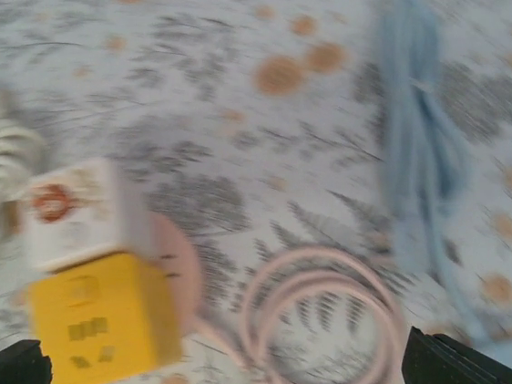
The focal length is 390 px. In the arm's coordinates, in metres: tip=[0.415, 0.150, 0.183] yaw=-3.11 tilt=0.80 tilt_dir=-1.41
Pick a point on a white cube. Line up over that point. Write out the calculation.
White cube: at (76, 214)
Going straight down, the gripper lands at: (271, 363)
Error right in the picture ≈ -0.098 m
Error up in the picture ≈ 0.074 m
Picture right, in the arm's axes = (cos(yaw), sin(yaw)) = (cos(-3.11), sin(-3.11)) = (-1.000, -0.032)
Picture up, in the arm's axes = (-sin(yaw), cos(yaw)) = (0.032, -1.000)
Move = error right × picture right + error up × picture up = -0.098 × (-1.000, -0.032) + 0.074 × (0.032, -1.000) = (0.100, -0.071) m
Goal = tip + move = (0.415, 0.150) + (0.100, -0.071) = (0.515, 0.079) m
Distance to move = √(0.100² + (-0.071)²) = 0.123 m
Already lined up (within 0.02 m)? 0.123 ≥ 0.02, so no
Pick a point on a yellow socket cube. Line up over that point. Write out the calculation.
Yellow socket cube: at (97, 323)
Going straight down, the gripper lands at: (271, 363)
Error right in the picture ≈ -0.079 m
Error up in the picture ≈ 0.018 m
Picture right, in the arm's axes = (cos(yaw), sin(yaw)) = (cos(-3.11), sin(-3.11)) = (-1.000, -0.032)
Picture up, in the arm's axes = (-sin(yaw), cos(yaw)) = (0.032, -1.000)
Move = error right × picture right + error up × picture up = -0.079 × (-1.000, -0.032) + 0.018 × (0.032, -1.000) = (0.080, -0.015) m
Goal = tip + move = (0.415, 0.150) + (0.080, -0.015) = (0.495, 0.135) m
Distance to move = √(0.080² + (-0.015)²) = 0.081 m
Already lined up (within 0.02 m)? 0.081 ≥ 0.02, so no
